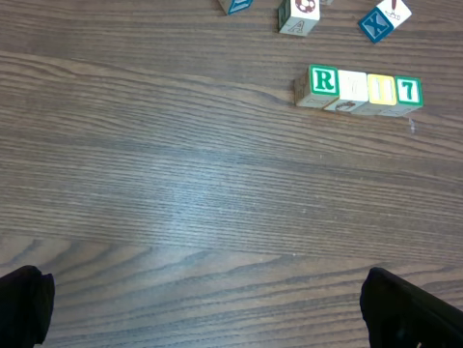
To get the tool pointing straight at the white cube located at (303, 17), which way do I go and by how much? Roughly is fine. 104 mm to the right, then 76 mm up.
gripper pushed 500 mm where it points... still short of the white cube located at (303, 17)? Yes or no? No.
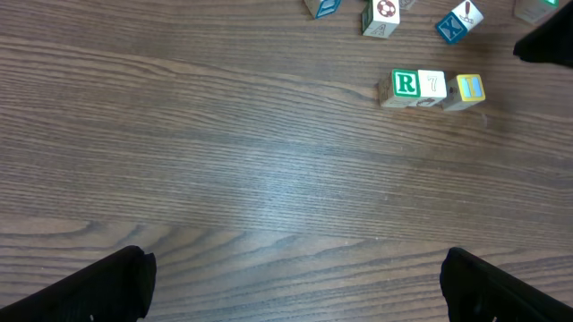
To get the tool pointing straight at the white cube located at (380, 13), which way do I go and by how much? Roughly is fine. 99 mm to the right, then 78 mm up.
gripper pushed 100 mm where it points... still short of the white cube located at (380, 13)? Yes or no? Yes.
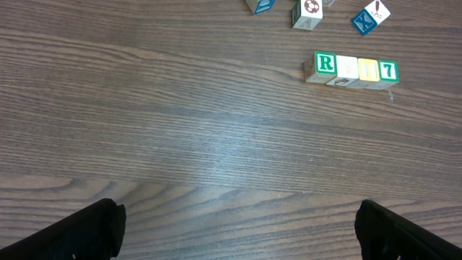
To get the tool pointing straight at the white cube located at (307, 11), which way do I go and by how much? Roughly is fine. 99 mm to the right, then 78 mm up.
gripper pushed 110 mm where it points... still short of the white cube located at (307, 11)? Yes or no? Yes.
